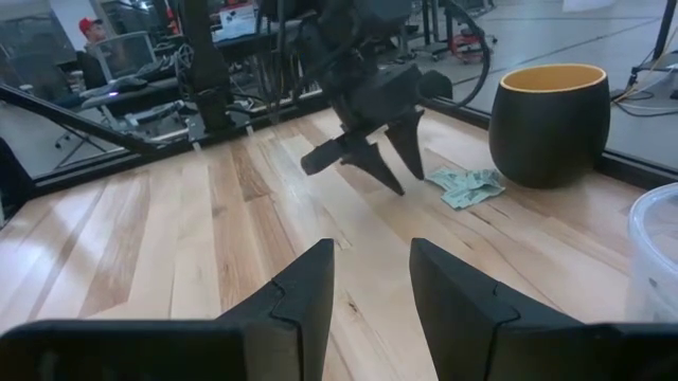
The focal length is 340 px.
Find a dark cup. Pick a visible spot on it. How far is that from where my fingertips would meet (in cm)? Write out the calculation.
Where the fingertips would meet: pixel (373, 250), depth ≈ 10.9 cm
Dark cup: pixel (549, 125), depth ≈ 30.3 cm
Forward = object depth - fingertip depth = 30.3 - 10.9 = 19.4 cm
Right of the fingertips ≈ 17.6 cm
Down from the fingertips ≈ -7.8 cm
Straight-line distance = √(forward² + right² + down²) = √(19.4² + 17.6² + (-7.8)²) = 27.3 cm
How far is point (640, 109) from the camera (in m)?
2.192
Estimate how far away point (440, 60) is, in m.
3.806
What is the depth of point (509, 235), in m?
0.308
